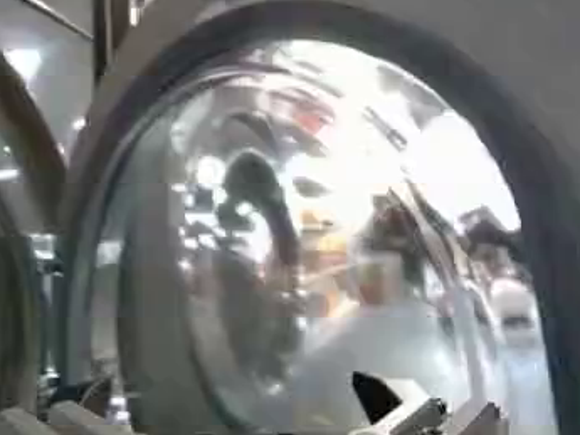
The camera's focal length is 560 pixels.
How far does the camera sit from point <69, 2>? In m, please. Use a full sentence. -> From where the picture was taken, point <69, 2> is about 0.565 m away.
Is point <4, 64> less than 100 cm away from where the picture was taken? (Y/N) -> Y.
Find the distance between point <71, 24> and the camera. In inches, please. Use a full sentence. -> The range from the camera to point <71, 24> is 22.4 in.
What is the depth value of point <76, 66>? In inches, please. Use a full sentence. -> Along the camera's viewing axis, point <76, 66> is 22.7 in out.
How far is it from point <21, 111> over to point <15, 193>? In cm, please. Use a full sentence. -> The direct distance between point <21, 111> and point <15, 193> works out to 7.6 cm.
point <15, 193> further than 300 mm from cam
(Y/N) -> Y.
